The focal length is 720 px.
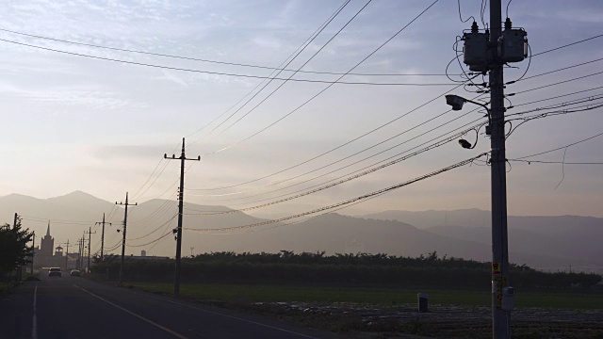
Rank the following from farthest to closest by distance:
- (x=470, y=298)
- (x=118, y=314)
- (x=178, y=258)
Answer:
(x=470, y=298)
(x=178, y=258)
(x=118, y=314)

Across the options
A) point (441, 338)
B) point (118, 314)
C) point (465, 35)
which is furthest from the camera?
point (118, 314)

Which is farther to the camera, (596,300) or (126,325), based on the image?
(596,300)

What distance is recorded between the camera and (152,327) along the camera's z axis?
27594 millimetres

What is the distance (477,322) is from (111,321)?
693 inches

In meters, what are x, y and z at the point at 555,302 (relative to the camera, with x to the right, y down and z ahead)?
(25.21, 13.24, 71.44)

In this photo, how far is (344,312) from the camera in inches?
1681

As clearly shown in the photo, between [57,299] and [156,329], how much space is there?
24644 mm

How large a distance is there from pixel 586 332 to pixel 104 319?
20647 millimetres

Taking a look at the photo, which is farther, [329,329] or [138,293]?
[138,293]

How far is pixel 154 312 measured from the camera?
3744 centimetres

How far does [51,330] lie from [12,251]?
141 feet

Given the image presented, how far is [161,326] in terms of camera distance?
92.5ft

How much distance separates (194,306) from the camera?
153ft

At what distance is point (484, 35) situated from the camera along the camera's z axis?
74.4ft

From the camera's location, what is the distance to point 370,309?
47562 mm

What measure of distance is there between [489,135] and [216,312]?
23236 millimetres

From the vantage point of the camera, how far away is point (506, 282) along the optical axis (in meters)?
21.5

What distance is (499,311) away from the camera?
69.7 feet

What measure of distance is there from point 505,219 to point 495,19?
253 inches

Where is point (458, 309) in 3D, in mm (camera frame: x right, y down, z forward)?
(11168, 9961, 51219)

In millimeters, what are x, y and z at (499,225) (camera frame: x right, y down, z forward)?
(5935, 1678, 21531)

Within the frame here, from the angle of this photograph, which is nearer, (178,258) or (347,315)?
(347,315)
